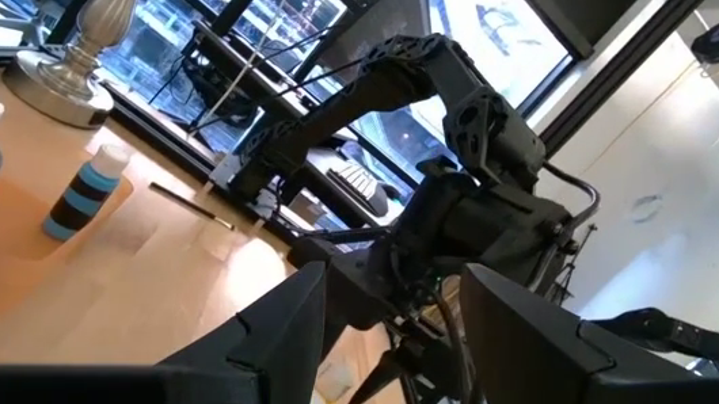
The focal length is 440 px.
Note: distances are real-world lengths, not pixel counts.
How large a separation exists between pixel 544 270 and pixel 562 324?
234 millimetres

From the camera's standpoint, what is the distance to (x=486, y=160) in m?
0.327

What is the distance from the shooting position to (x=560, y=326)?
72 millimetres

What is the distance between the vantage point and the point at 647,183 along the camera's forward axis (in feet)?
10.734

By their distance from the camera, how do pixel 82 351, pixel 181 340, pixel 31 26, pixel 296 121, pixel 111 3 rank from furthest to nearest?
pixel 31 26, pixel 296 121, pixel 111 3, pixel 181 340, pixel 82 351

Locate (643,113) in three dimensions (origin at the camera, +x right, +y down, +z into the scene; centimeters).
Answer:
(204.5, -63.9, 317.9)

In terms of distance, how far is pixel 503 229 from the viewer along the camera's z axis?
290 millimetres

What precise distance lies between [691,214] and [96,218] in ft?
12.640

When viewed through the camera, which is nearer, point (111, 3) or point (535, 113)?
point (111, 3)

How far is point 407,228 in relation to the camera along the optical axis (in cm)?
35.0

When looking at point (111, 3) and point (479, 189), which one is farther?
point (111, 3)

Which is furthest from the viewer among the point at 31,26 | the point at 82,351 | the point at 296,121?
the point at 31,26

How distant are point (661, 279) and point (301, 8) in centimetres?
328.8

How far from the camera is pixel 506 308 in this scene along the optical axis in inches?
3.15

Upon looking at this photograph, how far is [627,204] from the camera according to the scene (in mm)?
3303

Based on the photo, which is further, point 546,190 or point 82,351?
point 546,190

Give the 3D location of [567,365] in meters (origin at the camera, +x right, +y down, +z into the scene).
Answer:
(0.029, 0.023, 0.062)

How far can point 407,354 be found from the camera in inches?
13.27

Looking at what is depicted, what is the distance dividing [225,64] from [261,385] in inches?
50.16

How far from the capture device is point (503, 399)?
0.269 ft

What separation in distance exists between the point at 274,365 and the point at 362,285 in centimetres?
24.9

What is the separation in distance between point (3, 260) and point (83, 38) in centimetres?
36.6

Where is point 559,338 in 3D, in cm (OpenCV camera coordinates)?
(3.1, 2.1, 6.8)
